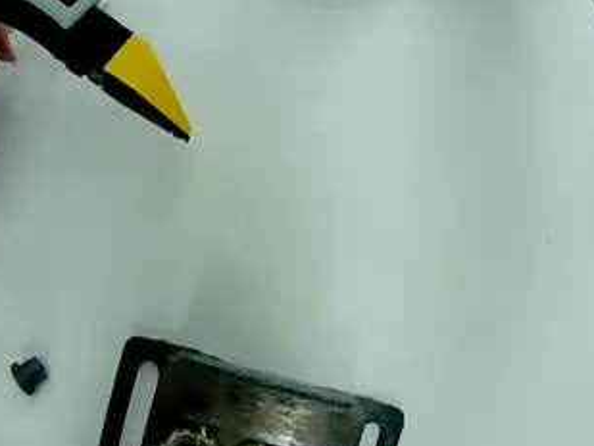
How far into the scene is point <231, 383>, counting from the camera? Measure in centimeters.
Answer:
About 13.5 cm from the camera.
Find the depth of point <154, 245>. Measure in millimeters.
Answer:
Roughly 191 mm from the viewpoint.
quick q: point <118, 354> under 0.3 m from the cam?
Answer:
yep
